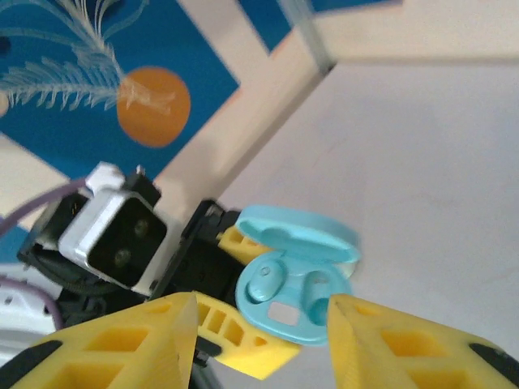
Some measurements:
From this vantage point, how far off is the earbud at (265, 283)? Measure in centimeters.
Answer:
15.6 cm.
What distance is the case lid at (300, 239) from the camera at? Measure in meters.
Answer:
Roughly 0.163 m.
